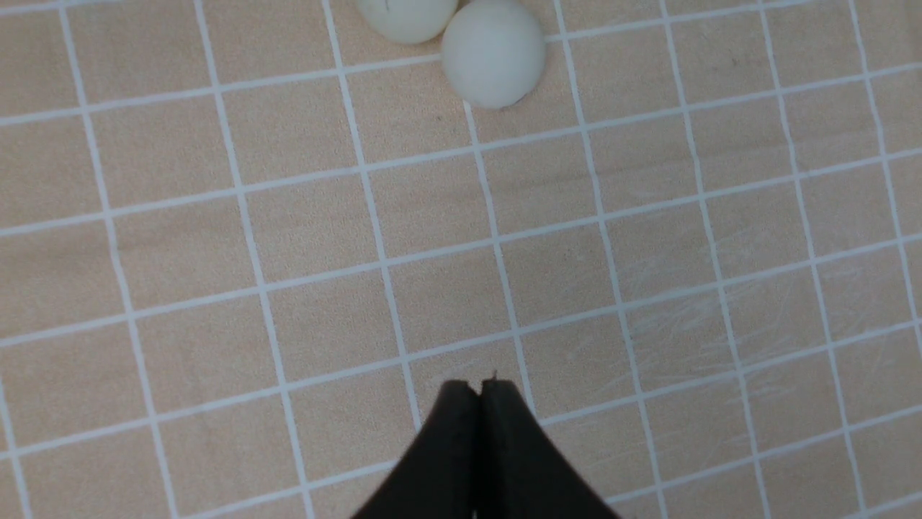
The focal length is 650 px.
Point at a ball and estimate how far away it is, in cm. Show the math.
Location: (494, 52)
Opposite edges: (441, 54), (545, 54)
Span in pixels = 545 - 441 = 104 px
Real span ≈ 3.9 cm
Distance from the camera = focal length × real span / span in pixels = 650 × 3.9 / 104 = 24.4 cm
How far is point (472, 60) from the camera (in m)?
0.24
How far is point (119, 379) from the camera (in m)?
0.24
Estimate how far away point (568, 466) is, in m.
0.09
